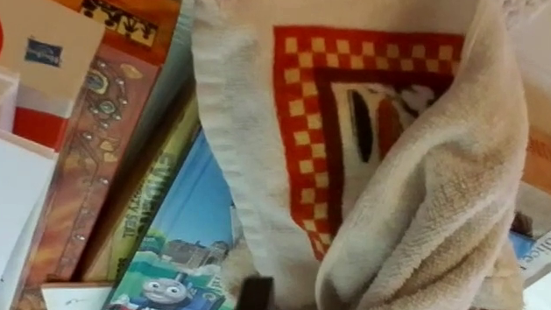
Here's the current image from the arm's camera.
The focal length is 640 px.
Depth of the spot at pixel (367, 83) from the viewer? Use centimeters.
27.9 centimeters
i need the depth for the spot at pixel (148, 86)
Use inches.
11.7 inches
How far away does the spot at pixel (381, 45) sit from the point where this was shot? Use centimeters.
28.7 centimeters
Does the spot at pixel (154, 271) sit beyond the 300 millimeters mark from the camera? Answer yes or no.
yes
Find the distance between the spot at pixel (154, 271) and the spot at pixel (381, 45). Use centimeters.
19.8 centimeters
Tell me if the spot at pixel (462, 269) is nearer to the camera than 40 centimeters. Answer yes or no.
yes
